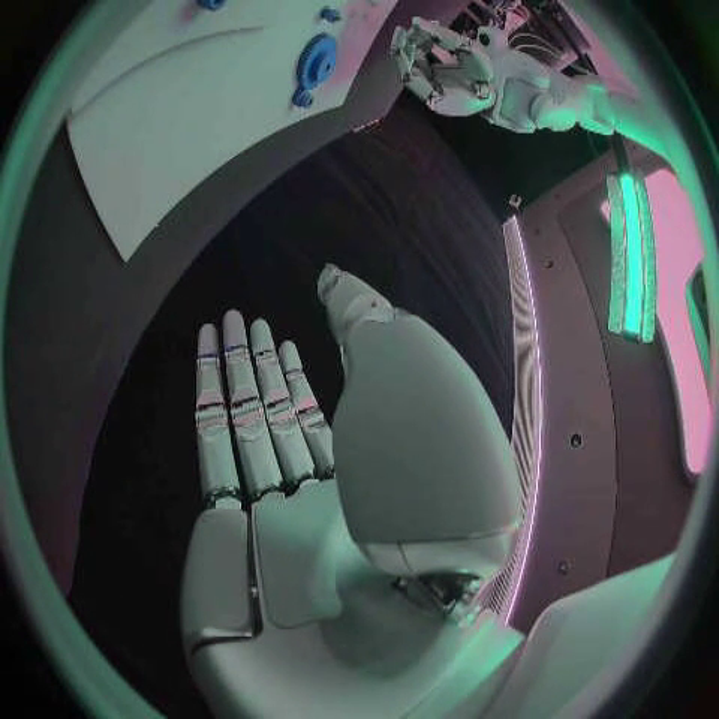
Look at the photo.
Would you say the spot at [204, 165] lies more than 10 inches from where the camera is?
no

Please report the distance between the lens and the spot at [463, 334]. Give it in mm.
Somewhere near 1094 millimeters.

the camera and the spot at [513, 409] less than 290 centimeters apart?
yes

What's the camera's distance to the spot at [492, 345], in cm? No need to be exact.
It's about 129 centimeters away.

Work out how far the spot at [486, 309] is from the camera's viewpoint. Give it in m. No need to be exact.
Approximately 1.32 meters.

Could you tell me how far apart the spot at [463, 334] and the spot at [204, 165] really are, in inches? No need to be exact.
~49 inches

